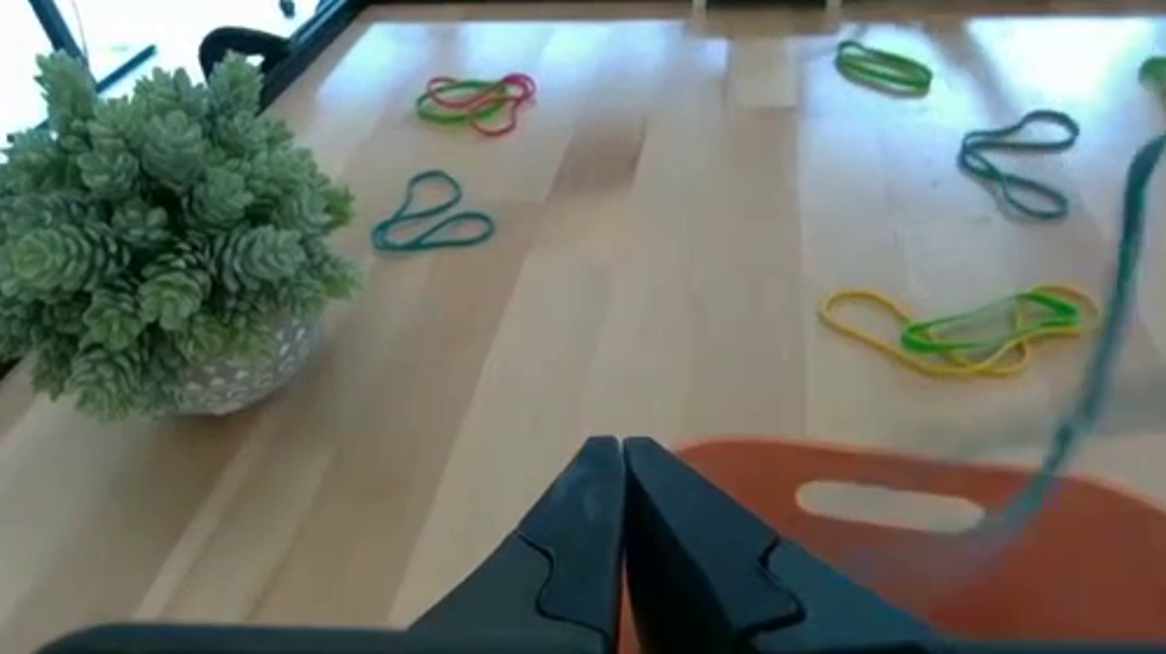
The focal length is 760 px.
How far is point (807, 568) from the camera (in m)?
0.067
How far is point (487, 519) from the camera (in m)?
0.288
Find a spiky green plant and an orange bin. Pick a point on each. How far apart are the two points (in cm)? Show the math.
Spiky green plant: pixel (153, 213), depth ≈ 25.8 cm
Orange bin: pixel (1113, 573), depth ≈ 18.3 cm
Difference across the image ≈ 28.9 cm
Depth difference = 25.8 − 18.3 = 7.5 cm
Total distance = √(difference across the image² + depth difference²) = √(28.9² + 7.5²) = 29.9 cm
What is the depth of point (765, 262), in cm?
38.4
